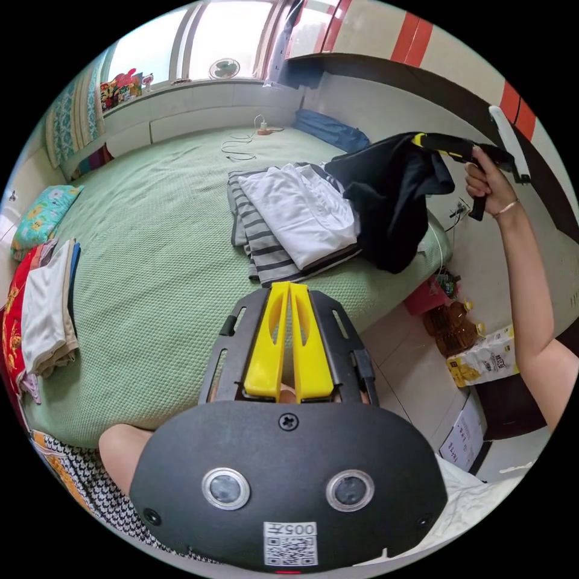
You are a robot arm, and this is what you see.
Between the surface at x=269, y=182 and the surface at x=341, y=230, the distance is 9.8 in.
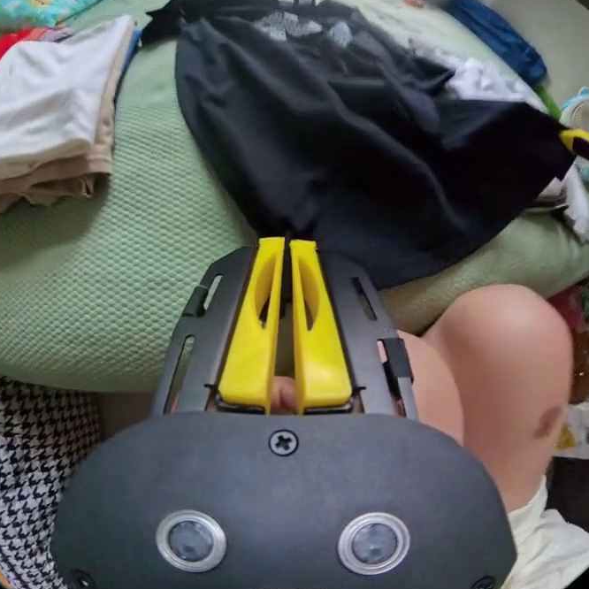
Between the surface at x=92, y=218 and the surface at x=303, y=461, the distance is 12.2 in.
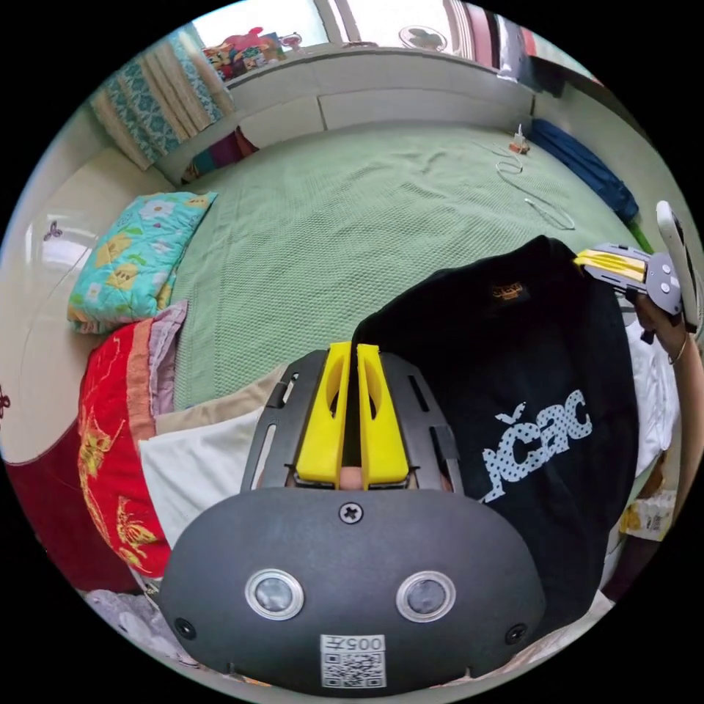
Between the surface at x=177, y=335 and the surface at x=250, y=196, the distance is 20.4 in.
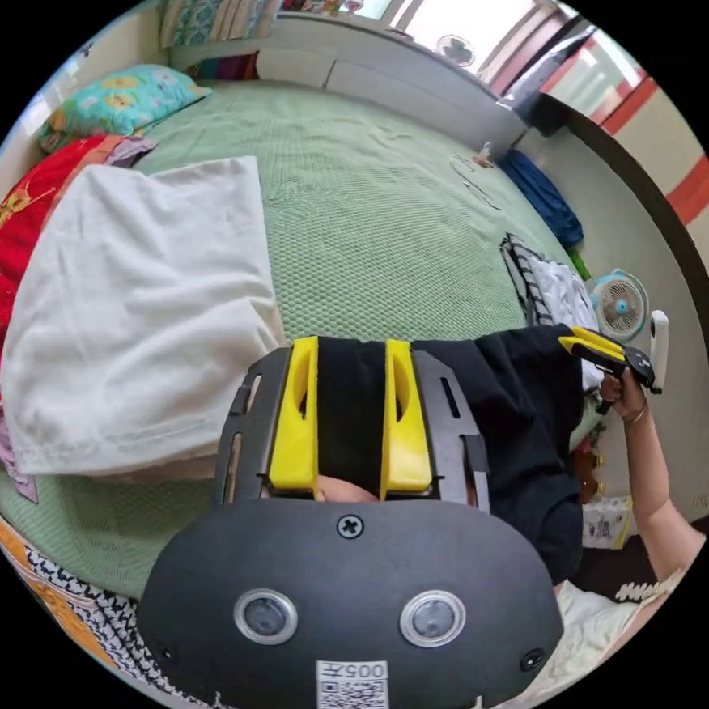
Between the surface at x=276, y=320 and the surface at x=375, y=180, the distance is 16.8 in.
